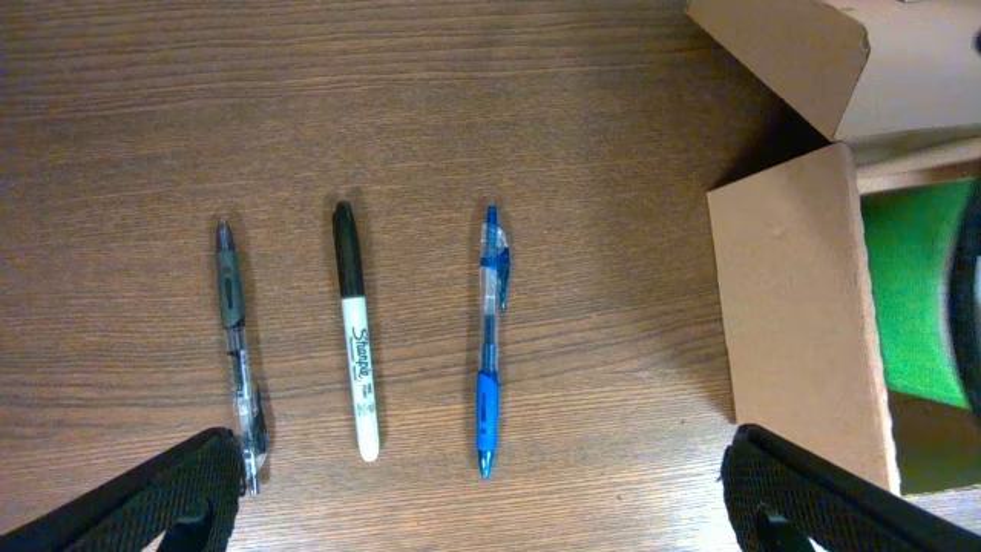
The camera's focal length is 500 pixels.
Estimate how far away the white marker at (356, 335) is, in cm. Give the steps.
Physical size ~ 13.7 cm
Edge pixels: (342, 202), (371, 460)
Apparent size = sqrt((371 - 342)**2 + (460 - 202)**2) = 260 px
Depth = focal length * physical size / apparent size = 500 * 13.7 / 260 = 26.3 cm
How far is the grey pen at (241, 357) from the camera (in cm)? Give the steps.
Physical size ~ 14.4 cm
Edge pixels: (223, 219), (259, 488)
Apparent size = sqrt((259 - 223)**2 + (488 - 219)**2) = 271 px
Depth = focal length * physical size / apparent size = 500 * 14.4 / 271 = 26.6 cm
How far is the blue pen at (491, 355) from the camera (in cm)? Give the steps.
Physical size ~ 14.0 cm
Edge pixels: (488, 477), (496, 215)
Apparent size = sqrt((496 - 488)**2 + (477 - 215)**2) = 262 px
Depth = focal length * physical size / apparent size = 500 * 14.0 / 262 = 26.7 cm
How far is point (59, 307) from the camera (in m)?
0.261
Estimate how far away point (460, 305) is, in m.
0.271
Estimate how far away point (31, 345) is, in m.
0.260
